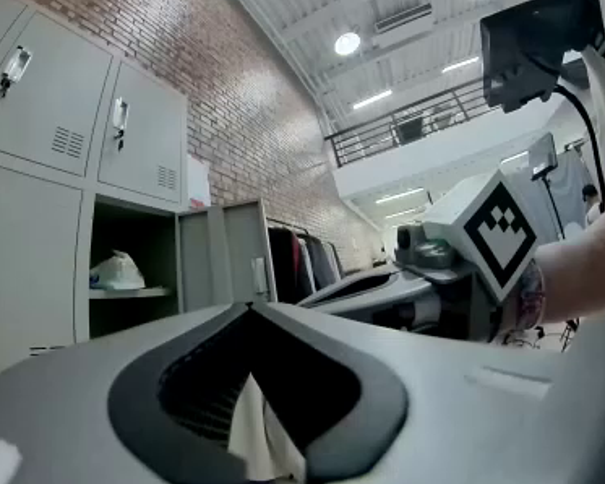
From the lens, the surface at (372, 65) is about 15.5 ft away.
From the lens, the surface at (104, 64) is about 1.3 ft away.
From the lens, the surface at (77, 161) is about 1.2 ft away.
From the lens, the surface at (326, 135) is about 16.8 ft away.
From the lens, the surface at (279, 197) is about 7.7 ft away.
